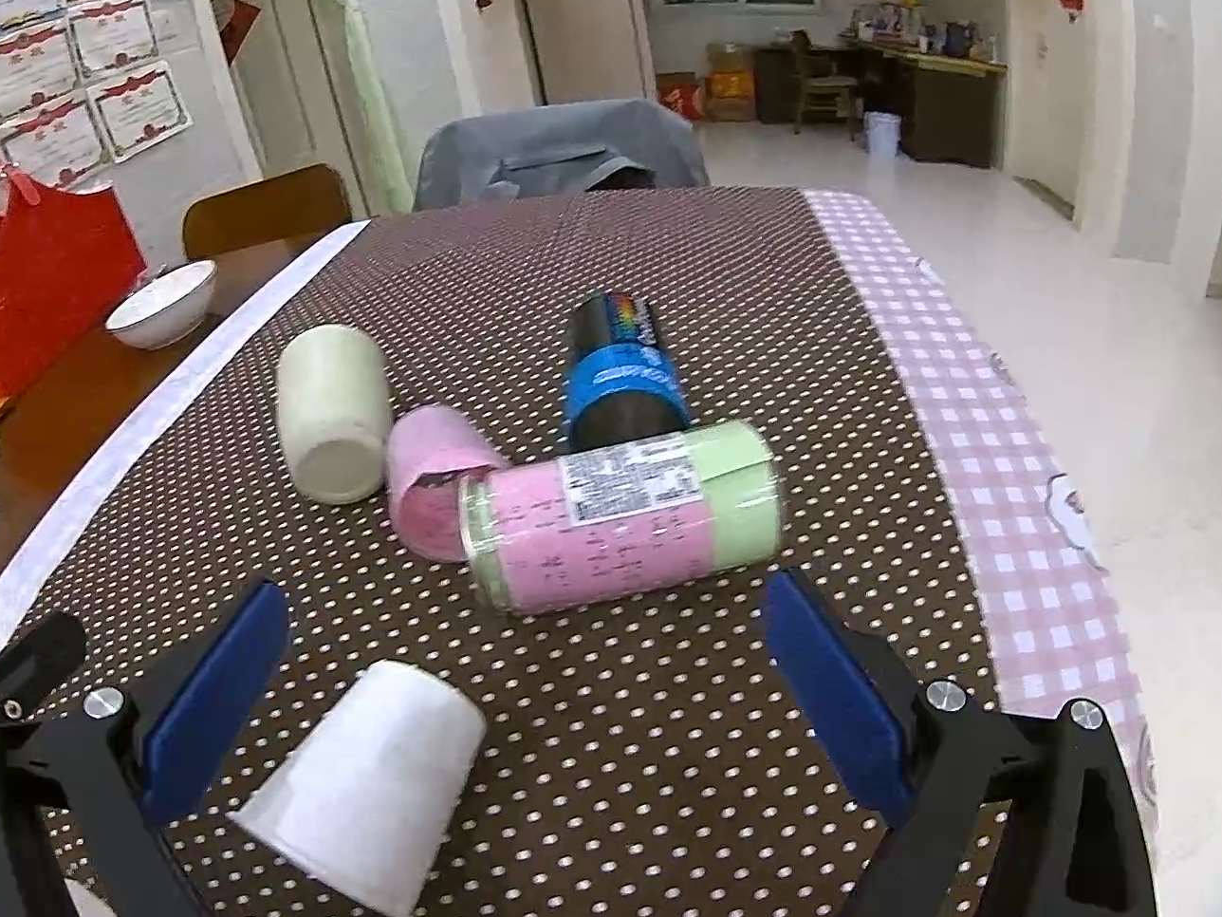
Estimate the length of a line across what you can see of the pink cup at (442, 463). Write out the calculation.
Real size ≈ 7.3 cm
Opposite edges: (404, 543), (465, 417)
Apparent size = sqrt((465 - 404)^2 + (543 - 417)^2) = 140 px
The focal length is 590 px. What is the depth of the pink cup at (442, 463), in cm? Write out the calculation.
Depth = focal length * real size / apparent size = 590 * 7.3 / 140 = 30.8 cm
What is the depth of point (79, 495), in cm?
41.1
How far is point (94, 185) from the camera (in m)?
0.96
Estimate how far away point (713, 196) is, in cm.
66.9
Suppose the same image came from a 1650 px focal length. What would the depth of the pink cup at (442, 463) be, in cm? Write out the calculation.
Depth = focal length * real size / apparent size = 1650 * 7.3 / 140 = 86.0 cm
